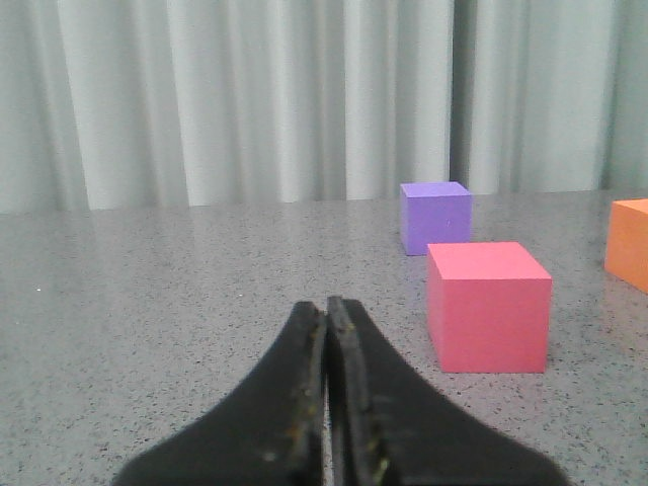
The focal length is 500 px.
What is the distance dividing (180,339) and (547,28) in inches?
24.47

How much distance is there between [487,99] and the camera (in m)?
0.68

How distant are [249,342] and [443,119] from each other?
1.535 ft

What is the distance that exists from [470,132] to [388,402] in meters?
0.68

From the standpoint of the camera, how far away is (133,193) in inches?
28.94

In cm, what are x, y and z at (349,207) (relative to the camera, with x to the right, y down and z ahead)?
(3.4, -1.8, 67.9)

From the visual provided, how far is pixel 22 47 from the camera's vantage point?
68.4cm

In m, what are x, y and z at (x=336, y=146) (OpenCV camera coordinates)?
(0.017, -0.107, 0.718)

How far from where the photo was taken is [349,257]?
1.604 feet

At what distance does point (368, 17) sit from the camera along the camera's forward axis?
0.65 meters

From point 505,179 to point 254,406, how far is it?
2.349 ft

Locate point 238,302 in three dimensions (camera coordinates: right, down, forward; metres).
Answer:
(-0.070, 0.066, 0.402)

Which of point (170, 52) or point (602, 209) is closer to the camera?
point (602, 209)

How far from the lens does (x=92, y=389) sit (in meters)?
0.30

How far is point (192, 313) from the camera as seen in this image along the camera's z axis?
1.271ft

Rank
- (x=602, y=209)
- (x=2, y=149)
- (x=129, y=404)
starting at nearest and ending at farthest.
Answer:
(x=129, y=404)
(x=602, y=209)
(x=2, y=149)

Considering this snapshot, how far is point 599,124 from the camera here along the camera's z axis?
683 mm

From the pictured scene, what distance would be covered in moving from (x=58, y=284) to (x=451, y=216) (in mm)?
371

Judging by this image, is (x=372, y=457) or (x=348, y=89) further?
(x=348, y=89)

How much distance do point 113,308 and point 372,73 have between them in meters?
0.45

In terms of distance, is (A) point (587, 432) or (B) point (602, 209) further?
(B) point (602, 209)

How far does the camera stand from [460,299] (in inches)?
11.12

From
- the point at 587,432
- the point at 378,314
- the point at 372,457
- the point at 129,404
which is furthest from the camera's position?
the point at 378,314
